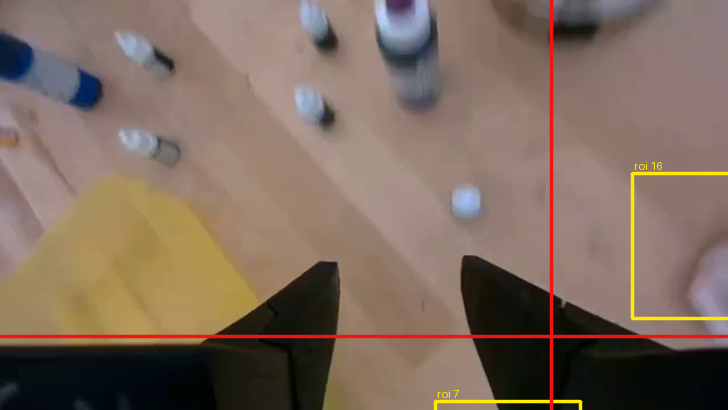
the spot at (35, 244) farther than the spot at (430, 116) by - 7.9 centimetres
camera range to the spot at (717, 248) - 21.3 centimetres
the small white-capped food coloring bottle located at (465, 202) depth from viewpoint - 22.6 centimetres
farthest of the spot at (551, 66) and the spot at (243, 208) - the spot at (243, 208)
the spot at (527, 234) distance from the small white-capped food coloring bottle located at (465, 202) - 5.4 centimetres
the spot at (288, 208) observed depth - 28.7 centimetres
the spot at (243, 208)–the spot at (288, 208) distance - 3.9 centimetres
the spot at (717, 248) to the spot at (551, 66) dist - 15.0 centimetres
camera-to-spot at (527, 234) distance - 24.3 centimetres
